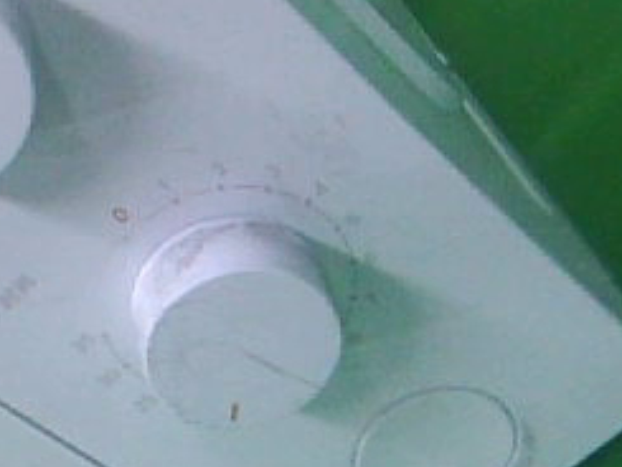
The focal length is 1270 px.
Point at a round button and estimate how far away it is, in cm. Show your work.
Position in the image: (440, 447)
Endpoints: (356, 451), (516, 451)
Span in the image = 516 − 356 = 160 px
Actual span ≈ 3.5 cm
Distance from the camera = focal length × actual span ÷ span in the image = 1270 × 3.5 ÷ 160 = 27.8 cm
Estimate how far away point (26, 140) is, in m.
0.216
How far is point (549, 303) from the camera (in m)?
0.249
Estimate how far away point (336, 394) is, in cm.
25.5
